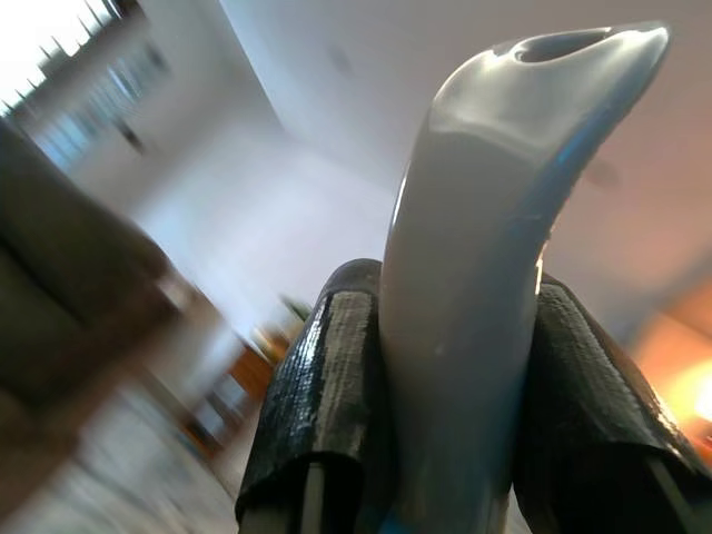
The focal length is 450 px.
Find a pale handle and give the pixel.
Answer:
[488, 223]

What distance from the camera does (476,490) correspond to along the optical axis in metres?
0.064

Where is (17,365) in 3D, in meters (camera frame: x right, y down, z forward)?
(-0.562, 0.172, 0.741)

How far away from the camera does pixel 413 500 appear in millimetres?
66

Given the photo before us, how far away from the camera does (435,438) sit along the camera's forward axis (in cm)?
6.3

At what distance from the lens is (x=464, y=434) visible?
0.203ft

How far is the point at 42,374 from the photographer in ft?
2.512

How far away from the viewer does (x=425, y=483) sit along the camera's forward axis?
0.065 metres

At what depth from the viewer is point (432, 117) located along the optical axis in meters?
0.065

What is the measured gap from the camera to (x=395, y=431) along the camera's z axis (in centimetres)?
6.3

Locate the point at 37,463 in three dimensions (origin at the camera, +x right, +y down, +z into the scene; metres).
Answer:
(-0.571, 0.360, 0.802)

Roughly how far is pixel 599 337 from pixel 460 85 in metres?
0.041

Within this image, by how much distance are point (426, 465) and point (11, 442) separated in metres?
0.948

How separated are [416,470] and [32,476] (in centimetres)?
99.9
